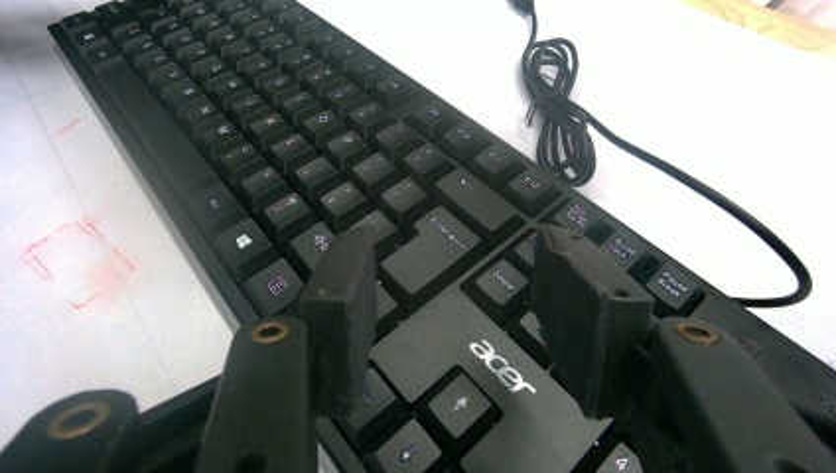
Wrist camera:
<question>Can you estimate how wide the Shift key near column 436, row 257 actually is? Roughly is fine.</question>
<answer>2 centimetres</answer>
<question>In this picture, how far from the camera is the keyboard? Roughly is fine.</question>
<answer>18 centimetres</answer>
